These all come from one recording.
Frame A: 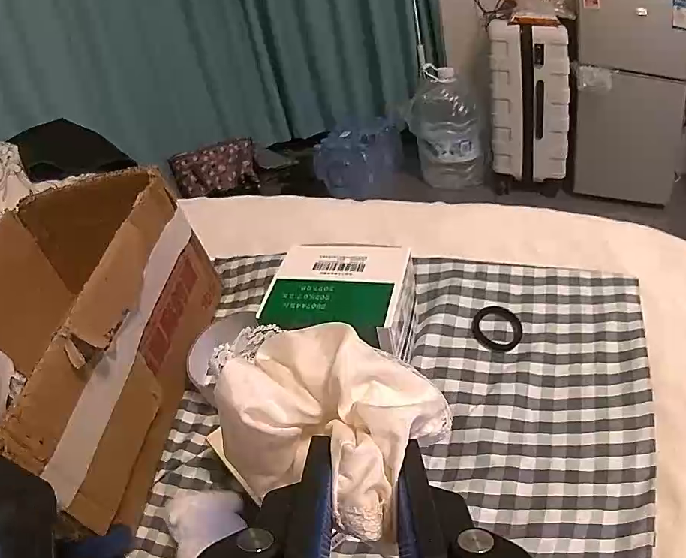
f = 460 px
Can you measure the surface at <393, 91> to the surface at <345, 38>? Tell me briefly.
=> Just about 13.1 inches.
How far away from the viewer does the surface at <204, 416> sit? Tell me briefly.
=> Roughly 13.2 inches from the viewpoint.
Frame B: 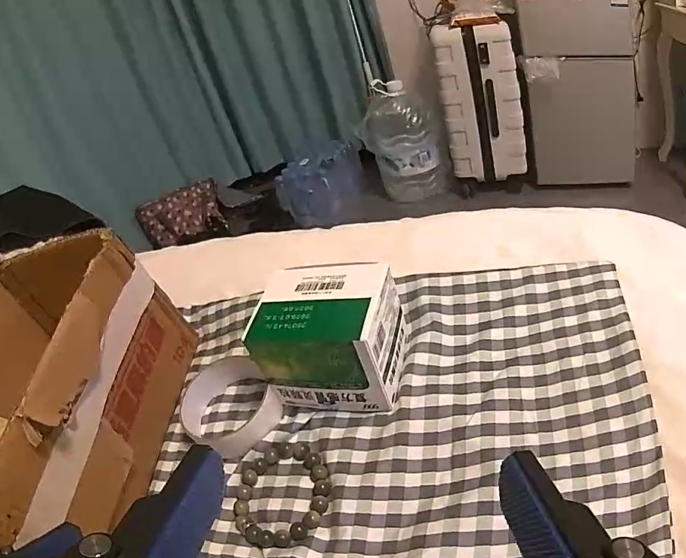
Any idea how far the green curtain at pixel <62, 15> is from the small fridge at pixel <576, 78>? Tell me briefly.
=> approx 70.2 inches
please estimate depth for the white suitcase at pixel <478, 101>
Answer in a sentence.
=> I'd say 55.5 inches.
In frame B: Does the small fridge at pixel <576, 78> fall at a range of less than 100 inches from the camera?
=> yes
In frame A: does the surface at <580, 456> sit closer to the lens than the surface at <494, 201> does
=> yes
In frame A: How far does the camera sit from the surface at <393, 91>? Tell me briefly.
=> Close to 77.0 inches.
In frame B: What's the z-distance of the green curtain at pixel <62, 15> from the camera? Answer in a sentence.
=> I'd say 49.5 inches.
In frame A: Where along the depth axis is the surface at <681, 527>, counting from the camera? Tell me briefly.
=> About 7.4 inches.
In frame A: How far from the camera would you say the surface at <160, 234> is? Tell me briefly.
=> 13.1 inches or so.
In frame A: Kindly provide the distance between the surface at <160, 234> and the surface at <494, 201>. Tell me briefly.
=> About 56.9 inches.
